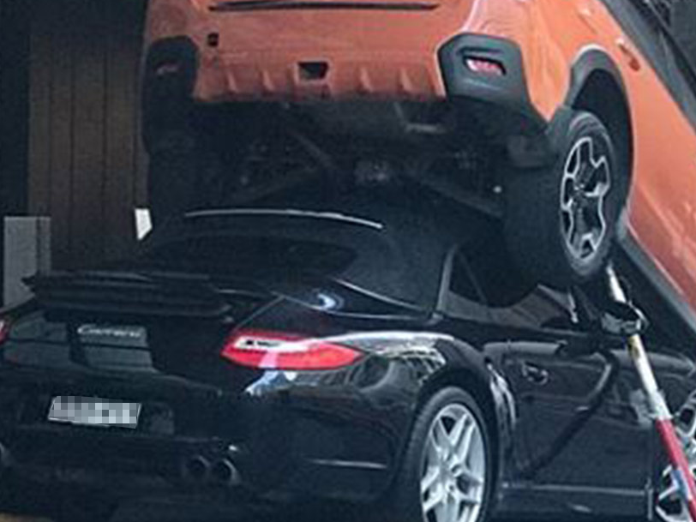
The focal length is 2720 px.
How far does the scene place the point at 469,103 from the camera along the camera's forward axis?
35.4 feet

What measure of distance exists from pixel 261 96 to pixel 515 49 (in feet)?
3.59

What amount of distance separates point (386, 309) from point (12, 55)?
780 cm

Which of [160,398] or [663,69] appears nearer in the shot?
[160,398]

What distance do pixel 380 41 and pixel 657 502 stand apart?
245 centimetres

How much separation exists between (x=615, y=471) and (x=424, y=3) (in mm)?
2162

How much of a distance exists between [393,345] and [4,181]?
7952 mm

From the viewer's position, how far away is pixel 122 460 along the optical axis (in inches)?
401

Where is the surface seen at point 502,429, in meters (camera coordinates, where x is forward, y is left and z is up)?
(10.72, -0.61, -0.66)

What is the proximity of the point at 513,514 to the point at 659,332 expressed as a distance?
169cm

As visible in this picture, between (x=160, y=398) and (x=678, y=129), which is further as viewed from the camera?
(x=678, y=129)

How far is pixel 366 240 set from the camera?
35.6 feet

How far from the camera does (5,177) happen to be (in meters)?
17.8

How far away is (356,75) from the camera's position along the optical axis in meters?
10.9

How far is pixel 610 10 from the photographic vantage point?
11.7 metres

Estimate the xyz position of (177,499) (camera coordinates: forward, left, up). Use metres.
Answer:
(10.25, 0.64, -0.89)

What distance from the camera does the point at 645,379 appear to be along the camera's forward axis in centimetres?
1141

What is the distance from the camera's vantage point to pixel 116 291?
34.2 feet

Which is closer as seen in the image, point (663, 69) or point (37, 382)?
point (37, 382)

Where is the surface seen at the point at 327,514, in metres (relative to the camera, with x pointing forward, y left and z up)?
(11.21, 0.08, -1.04)

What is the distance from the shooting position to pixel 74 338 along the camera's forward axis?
1038cm
